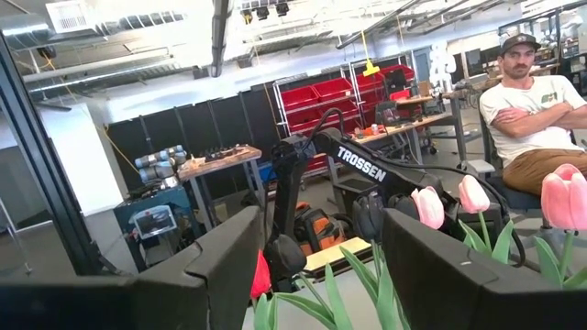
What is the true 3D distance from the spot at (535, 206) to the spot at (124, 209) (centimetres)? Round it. Roughly 277cm
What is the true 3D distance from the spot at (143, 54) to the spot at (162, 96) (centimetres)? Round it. Roughly 80cm
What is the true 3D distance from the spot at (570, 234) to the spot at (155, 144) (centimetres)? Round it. Roughly 463cm
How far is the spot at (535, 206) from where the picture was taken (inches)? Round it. Roughly 60in
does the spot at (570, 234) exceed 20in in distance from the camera No
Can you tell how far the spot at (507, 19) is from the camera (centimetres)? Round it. Roughly 483cm
